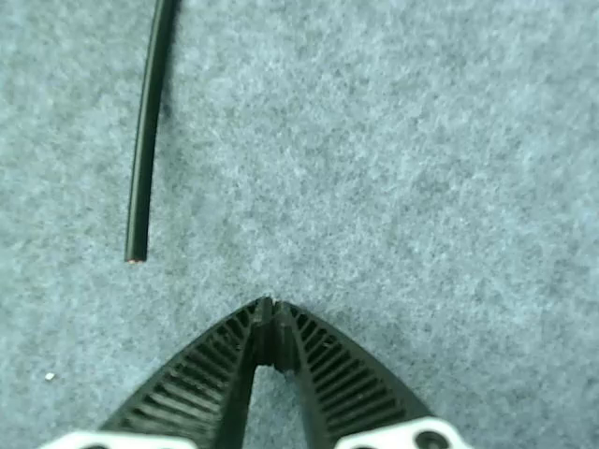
does pixel (449,147) exceed 10 cm in distance from the camera
(yes/no)
Answer: yes
What depth would a depth sensor at the camera report for pixel (266,178)?
Answer: approx. 13.0 cm
Depth to pixel (429,51), please.
Answer: approx. 13.2 cm
what is distance of pixel (500,267) to the camera
Answer: approx. 13.2 cm
Please determine how far apart pixel (429,51) and pixel (500,267) are.
Answer: approx. 7.1 cm
Work out how far pixel (275,360) is from the camera's viewpoint.
Answer: approx. 11.4 cm
